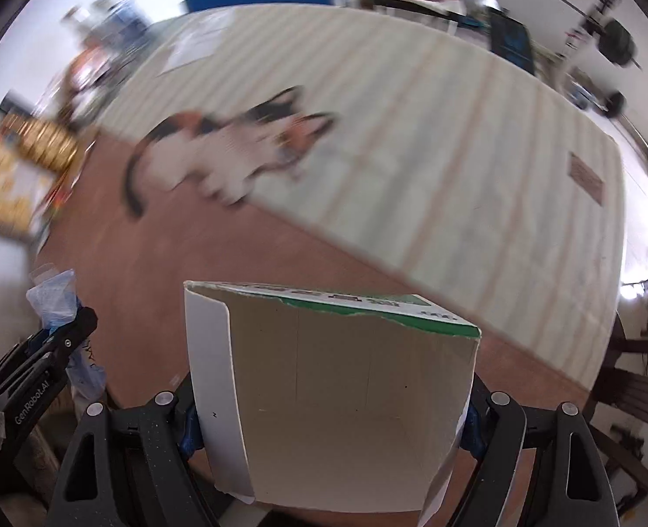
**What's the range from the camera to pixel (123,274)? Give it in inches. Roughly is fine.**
11

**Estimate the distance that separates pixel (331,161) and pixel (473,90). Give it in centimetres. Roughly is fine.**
23

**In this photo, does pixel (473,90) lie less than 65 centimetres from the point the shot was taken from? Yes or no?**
Yes

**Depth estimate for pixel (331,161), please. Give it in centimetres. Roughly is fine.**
26

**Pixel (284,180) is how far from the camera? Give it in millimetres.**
266

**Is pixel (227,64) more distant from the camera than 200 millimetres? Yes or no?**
Yes

